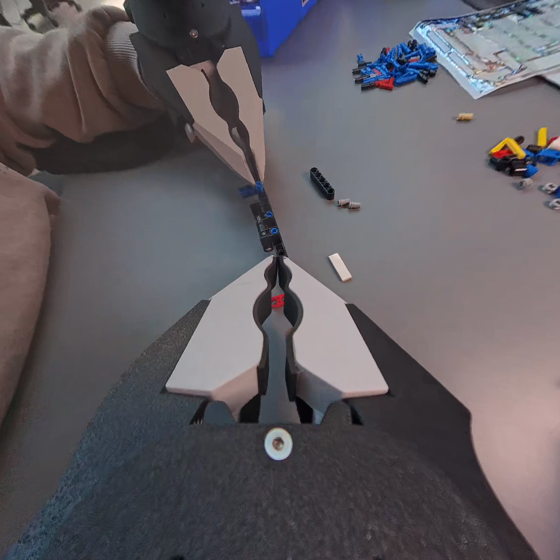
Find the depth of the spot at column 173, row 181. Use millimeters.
Approximately 263 millimeters.
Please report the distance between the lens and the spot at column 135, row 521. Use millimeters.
Approximately 40 millimeters.
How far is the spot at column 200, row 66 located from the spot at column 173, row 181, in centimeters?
I get 11.0 centimeters.
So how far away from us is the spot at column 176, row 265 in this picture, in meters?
I'd say 0.213 meters.
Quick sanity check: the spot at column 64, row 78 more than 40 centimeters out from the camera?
no
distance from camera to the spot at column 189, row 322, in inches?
About 3.4 inches.
